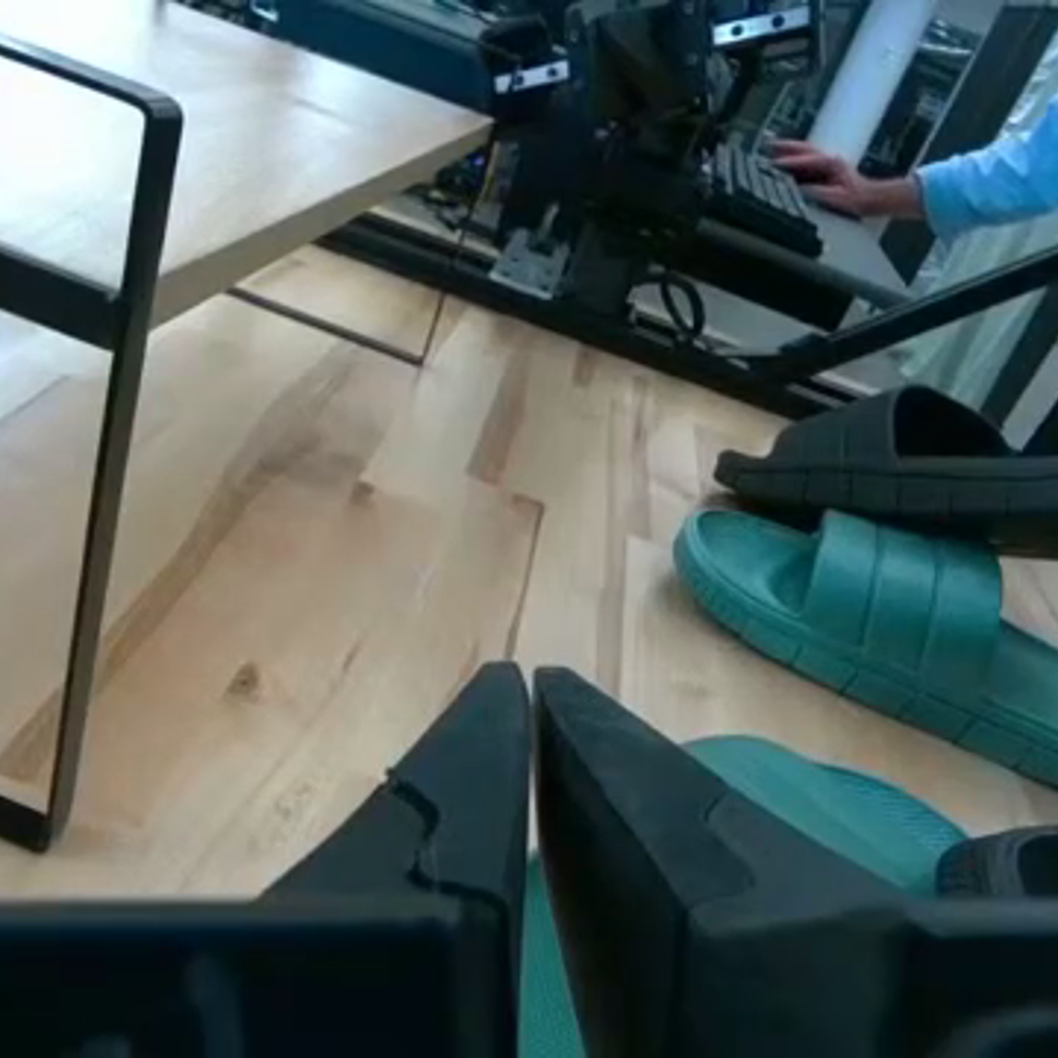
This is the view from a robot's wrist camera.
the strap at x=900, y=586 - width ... 8.5 cm
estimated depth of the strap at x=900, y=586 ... 42.3 cm
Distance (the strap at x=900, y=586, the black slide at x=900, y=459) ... 6.2 cm
